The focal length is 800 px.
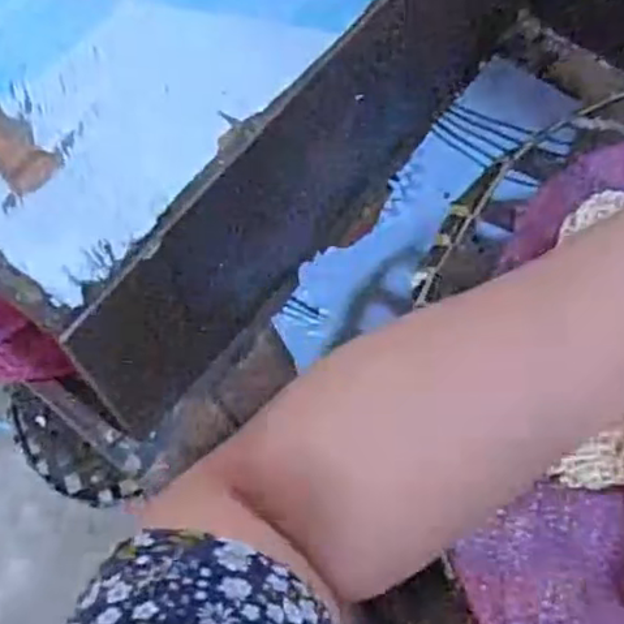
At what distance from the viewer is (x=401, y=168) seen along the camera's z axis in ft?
2.254

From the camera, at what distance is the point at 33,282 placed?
378mm

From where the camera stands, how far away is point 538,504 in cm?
37.8

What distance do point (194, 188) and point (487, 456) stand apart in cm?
20.2

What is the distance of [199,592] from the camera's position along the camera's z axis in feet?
0.764

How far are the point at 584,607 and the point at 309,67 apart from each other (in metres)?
0.297

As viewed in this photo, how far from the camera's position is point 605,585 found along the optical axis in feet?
1.204

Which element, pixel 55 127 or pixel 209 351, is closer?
pixel 55 127

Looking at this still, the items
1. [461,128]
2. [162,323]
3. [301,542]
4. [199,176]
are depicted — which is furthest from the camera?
[461,128]

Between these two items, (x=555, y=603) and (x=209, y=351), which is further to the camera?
(x=209, y=351)

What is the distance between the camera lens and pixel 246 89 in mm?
422

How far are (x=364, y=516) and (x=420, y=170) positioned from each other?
0.454 meters

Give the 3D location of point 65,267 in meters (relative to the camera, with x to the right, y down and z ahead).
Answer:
(-0.120, -0.022, 0.378)

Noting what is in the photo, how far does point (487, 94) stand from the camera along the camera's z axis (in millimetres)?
714

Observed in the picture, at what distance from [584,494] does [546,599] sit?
0.168 feet

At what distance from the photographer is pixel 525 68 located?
28.36 inches

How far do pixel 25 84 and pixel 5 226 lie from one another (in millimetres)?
88

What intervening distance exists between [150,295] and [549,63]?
420mm

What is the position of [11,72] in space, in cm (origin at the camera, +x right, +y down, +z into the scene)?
(-16.4, -13.1, 42.1)

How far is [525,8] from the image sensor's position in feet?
2.328

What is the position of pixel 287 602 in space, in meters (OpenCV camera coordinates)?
(-0.008, 0.086, 0.239)

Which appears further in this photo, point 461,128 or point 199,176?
point 461,128

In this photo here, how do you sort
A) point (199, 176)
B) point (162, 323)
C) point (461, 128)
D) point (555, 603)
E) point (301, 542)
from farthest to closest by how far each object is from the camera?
point (461, 128) > point (162, 323) > point (199, 176) > point (555, 603) > point (301, 542)
